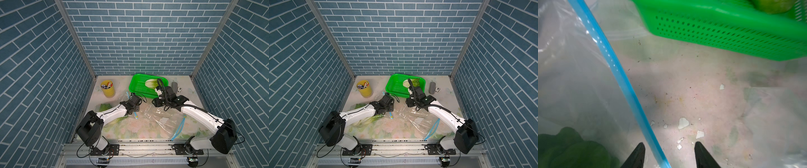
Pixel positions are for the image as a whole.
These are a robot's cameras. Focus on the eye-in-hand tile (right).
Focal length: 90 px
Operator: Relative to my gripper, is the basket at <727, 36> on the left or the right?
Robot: Right.
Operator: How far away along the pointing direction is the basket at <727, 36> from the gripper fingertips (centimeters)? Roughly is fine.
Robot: 9 centimeters.
